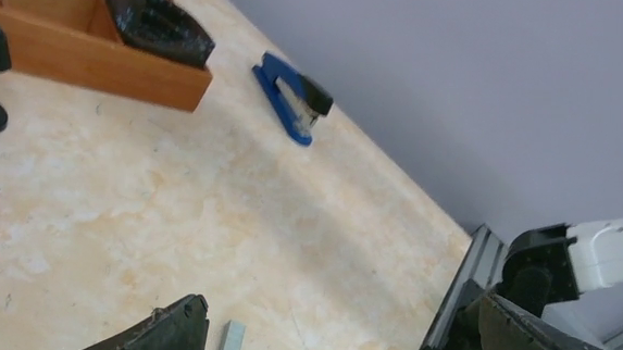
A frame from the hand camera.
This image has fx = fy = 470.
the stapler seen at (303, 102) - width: 6.3 cm.
